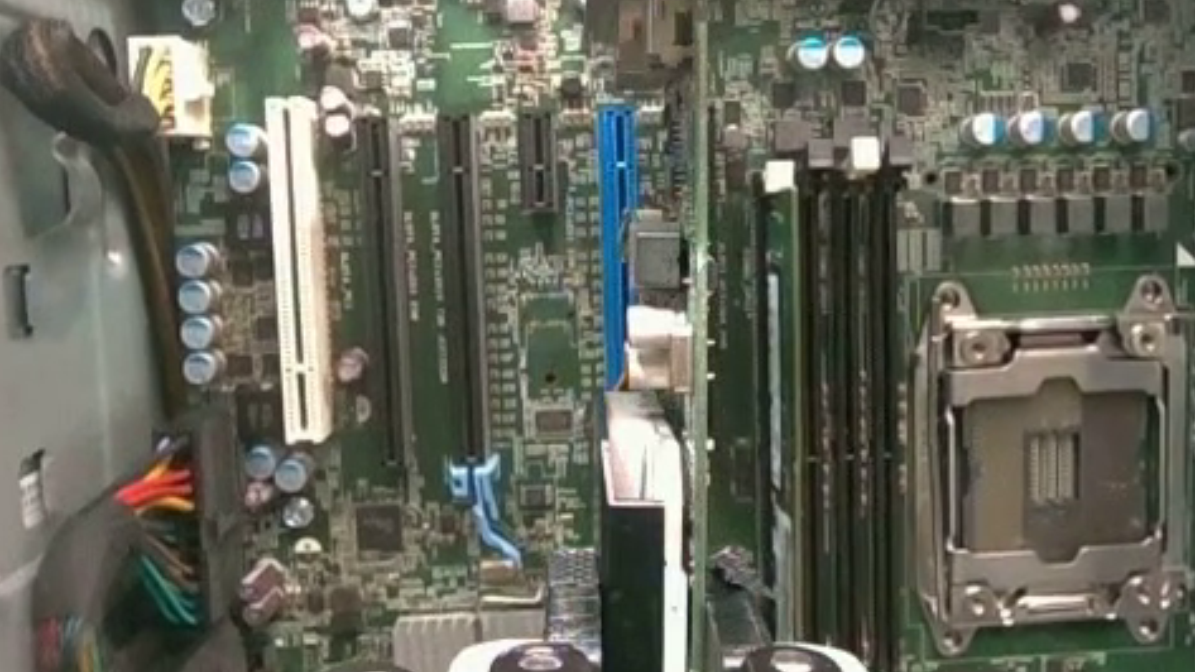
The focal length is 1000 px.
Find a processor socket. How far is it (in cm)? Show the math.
Position in the image: (1049, 420)
Edge pixels: (1044, 318), (1055, 623)
Span in the image = sqrt((1055 - 1044)^2 + (623 - 318)^2) = 305 px
Real span ≈ 8.4 cm
Depth = focal length * real span / span in the image = 1000 * 8.4 / 305 = 27.5 cm
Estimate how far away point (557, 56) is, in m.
0.26
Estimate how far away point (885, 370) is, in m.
0.26
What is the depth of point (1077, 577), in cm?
26.8
